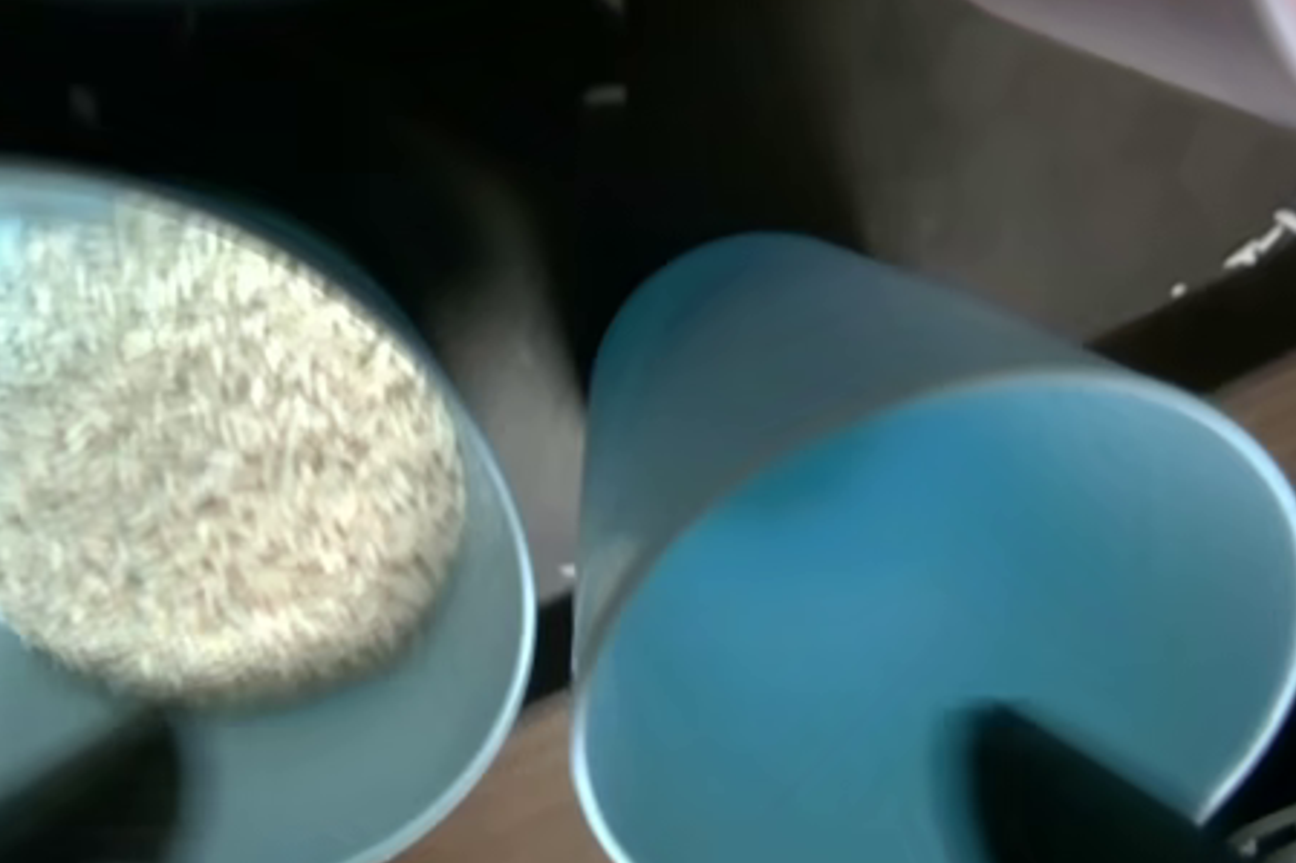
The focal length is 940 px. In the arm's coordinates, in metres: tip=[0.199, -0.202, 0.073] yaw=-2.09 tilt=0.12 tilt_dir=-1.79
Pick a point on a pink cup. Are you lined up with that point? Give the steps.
Pink cup: at (1288, 1)
Where the gripper would land: (545, 567)
Error right in the picture ≈ 0.052 m
Error up in the picture ≈ 0.070 m
Picture right, in the arm's axes = (cos(yaw), sin(yaw)) = (cos(-2.09), sin(-2.09)) = (-0.496, -0.868)
Picture up, in the arm's axes = (-sin(yaw), cos(yaw)) = (0.868, -0.496)
Move = error right · picture right + error up · picture up = 0.052 · (-0.496, -0.868) + 0.070 · (0.868, -0.496) = (0.035, -0.080) m
New position = tip + move = (0.199, -0.202) + (0.035, -0.080) = (0.234, -0.282) m
Length of the move = √(0.035² + (-0.080)²) = 0.087 m
Lined up (within 0.02 m)? 0.087 ≥ 0.02, so no
